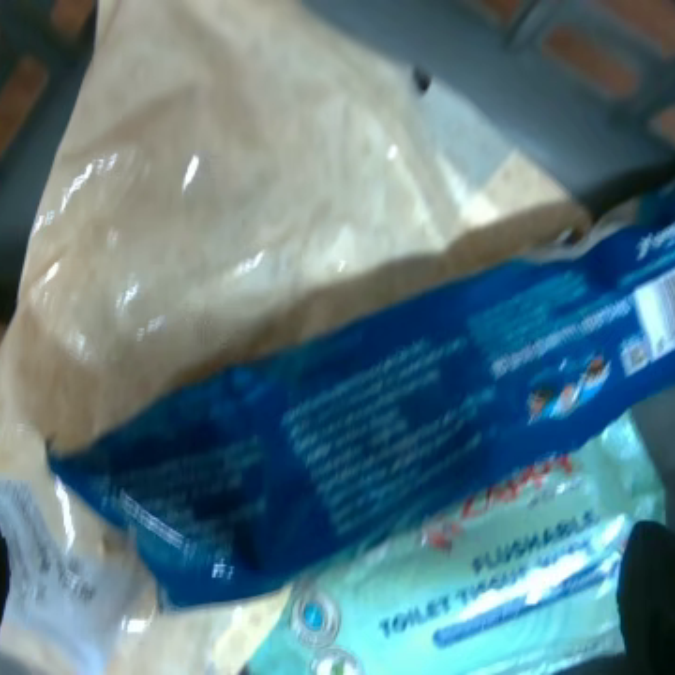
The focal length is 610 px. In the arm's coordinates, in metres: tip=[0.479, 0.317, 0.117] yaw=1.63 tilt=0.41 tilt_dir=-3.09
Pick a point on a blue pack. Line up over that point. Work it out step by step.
Blue pack: pixel (299, 456)
Spot straight below the gripper: (298, 484)
Gap right in the picture ≈ -0.001 m
Gap up in the picture ≈ 0.006 m
Picture right, in the arm's axes = (cos(yaw), sin(yaw)) = (cos(1.63), sin(1.63)) = (-0.059, 0.998)
Picture up, in the arm's axes = (-sin(yaw), cos(yaw)) = (-0.998, -0.059)
Move = gap right * picture right + gap up * picture up = -0.001 * (-0.059, 0.998) + 0.006 * (-0.998, -0.059) = (-0.006, -0.001) m
Goal = tip + move = (0.479, 0.317) + (-0.006, -0.001) = (0.473, 0.316) m
Length of the move = sqrt((-0.006)^2 + (-0.001)^2) = 0.006 m
Lined up already (within 0.02 m)? 0.006 < 0.02, so yes
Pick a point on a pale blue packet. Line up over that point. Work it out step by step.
Pale blue packet: pixel (479, 597)
Spot straight below the gripper: (298, 484)
Gap right in the picture ≈ 0.047 m
Gap up in the picture ≈ -0.037 m
Picture right, in the arm's axes = (cos(yaw), sin(yaw)) = (cos(1.63), sin(1.63)) = (-0.059, 0.998)
Picture up, in the arm's axes = (-sin(yaw), cos(yaw)) = (-0.998, -0.059)
Move = gap right * picture right + gap up * picture up = 0.047 * (-0.059, 0.998) + (-0.037) * (-0.998, -0.059) = (0.034, 0.049) m
Goal = tip + move = (0.479, 0.317) + (0.034, 0.049) = (0.513, 0.366) m
Length of the move = sqrt(0.034^2 + 0.049^2) = 0.060 m
Lined up already (within 0.02 m)? 0.060 >= 0.02, so no
